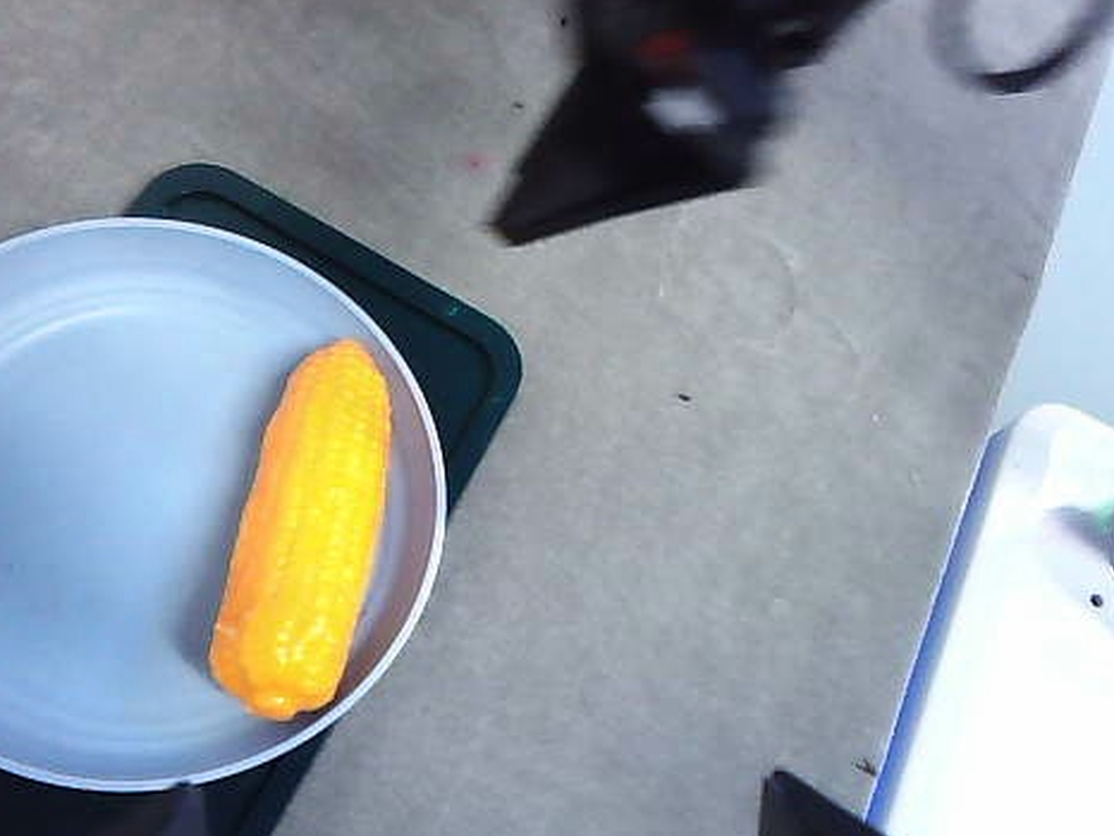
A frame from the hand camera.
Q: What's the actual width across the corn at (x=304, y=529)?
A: The corn at (x=304, y=529): about 0.048 metres.
